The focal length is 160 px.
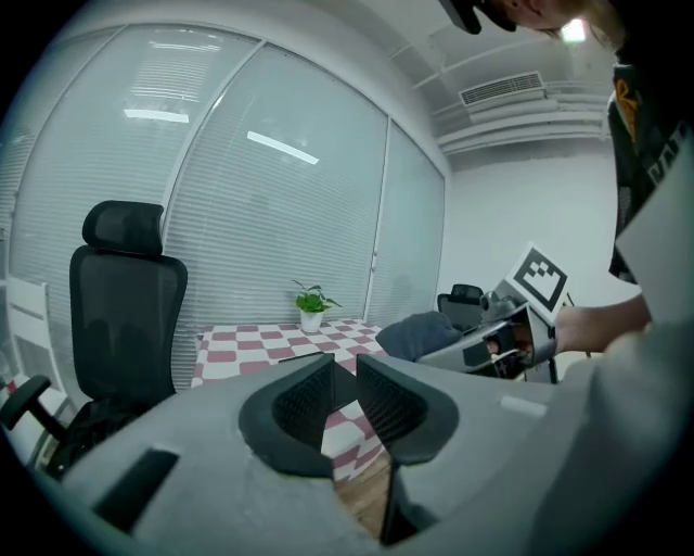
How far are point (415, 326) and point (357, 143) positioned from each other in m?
1.19

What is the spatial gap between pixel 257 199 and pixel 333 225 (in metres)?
0.41

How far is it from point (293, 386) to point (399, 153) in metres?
1.64

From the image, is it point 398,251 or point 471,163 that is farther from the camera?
point 471,163

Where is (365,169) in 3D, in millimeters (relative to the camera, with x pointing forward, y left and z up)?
(978, -125, 705)

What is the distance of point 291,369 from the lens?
8.4 cm

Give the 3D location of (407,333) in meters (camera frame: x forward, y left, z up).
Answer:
(0.185, -0.072, -0.070)

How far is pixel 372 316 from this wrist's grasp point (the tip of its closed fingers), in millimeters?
1056

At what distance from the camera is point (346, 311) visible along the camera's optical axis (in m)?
0.99

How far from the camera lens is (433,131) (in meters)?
1.58

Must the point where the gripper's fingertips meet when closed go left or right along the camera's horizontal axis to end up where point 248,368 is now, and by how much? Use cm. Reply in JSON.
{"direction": "left", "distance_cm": 26.6}

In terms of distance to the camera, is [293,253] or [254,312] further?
[293,253]

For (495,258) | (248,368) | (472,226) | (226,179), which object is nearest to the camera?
(248,368)

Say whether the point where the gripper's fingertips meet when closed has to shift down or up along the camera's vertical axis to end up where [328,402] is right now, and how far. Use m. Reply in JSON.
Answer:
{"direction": "down", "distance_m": 0.032}

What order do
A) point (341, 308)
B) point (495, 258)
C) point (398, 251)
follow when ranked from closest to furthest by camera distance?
point (341, 308) < point (398, 251) < point (495, 258)

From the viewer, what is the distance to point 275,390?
6.2 cm

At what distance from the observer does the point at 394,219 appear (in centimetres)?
117.9

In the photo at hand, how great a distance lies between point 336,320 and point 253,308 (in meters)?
0.45

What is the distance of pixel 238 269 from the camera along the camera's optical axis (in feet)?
2.03

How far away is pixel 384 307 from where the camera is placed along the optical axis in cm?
119.4

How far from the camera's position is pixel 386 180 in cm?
110.2

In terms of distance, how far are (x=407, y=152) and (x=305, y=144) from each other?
3.408 feet

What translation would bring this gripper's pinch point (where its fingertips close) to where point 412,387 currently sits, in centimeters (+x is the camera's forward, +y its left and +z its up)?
(-4.7, -2.2, 0.3)

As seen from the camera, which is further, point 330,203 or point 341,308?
point 341,308

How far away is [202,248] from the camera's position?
52.4 centimetres

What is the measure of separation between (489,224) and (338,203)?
180.4 centimetres

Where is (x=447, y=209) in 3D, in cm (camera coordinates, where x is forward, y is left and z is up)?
(177.7, -124.8, 83.1)
